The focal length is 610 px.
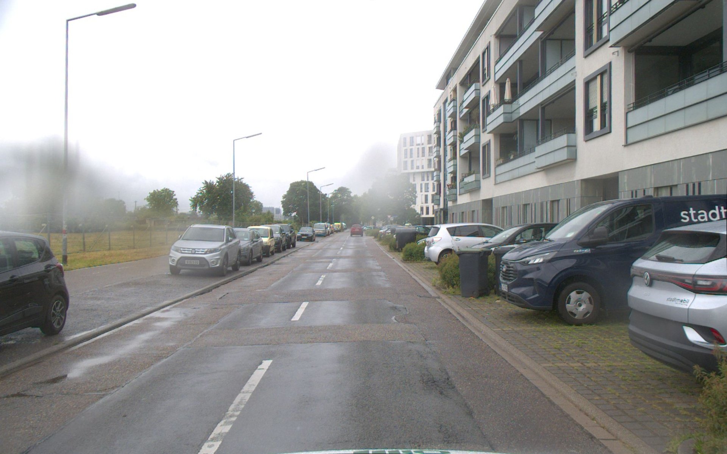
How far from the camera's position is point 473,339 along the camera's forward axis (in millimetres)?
8801

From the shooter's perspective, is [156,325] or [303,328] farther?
[156,325]

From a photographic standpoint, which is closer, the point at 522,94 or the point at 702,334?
the point at 702,334

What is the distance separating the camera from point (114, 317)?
1113 centimetres

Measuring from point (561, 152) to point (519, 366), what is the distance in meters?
22.8

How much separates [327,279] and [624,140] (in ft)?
41.4

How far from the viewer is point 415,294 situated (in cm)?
1495

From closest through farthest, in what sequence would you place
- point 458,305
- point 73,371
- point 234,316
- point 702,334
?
point 702,334 < point 73,371 < point 234,316 < point 458,305

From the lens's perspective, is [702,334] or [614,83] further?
[614,83]

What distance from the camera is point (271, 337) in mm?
8774

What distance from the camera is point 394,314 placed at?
10953 millimetres

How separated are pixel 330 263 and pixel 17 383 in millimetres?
20792

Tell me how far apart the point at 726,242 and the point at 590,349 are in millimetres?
3054

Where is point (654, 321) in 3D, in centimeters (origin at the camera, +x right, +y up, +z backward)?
(267, -88, -573)

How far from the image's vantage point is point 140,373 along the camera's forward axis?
696cm

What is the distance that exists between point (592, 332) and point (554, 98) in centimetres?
2515

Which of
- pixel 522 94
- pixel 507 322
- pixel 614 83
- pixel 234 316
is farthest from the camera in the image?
pixel 522 94

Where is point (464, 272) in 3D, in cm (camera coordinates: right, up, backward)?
(214, -106, -1378)

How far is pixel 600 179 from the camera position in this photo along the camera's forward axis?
27.5 meters

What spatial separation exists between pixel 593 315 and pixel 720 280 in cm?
471

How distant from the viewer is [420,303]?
1279 cm

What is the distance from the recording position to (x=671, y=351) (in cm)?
541

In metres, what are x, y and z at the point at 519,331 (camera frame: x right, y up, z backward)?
(2.30, -1.58, -9.41)
